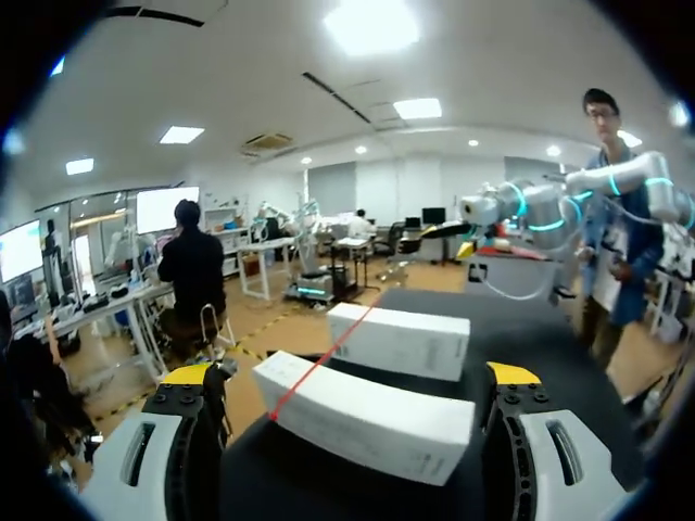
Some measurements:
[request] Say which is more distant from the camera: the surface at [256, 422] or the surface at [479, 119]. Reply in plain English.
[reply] Probably the surface at [479, 119].
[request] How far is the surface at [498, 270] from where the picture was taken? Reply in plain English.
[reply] Estimated at 1.57 m.
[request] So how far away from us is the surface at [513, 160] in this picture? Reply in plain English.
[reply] Depth: 3.90 m.
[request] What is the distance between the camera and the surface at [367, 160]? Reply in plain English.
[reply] 5.21 m or so.
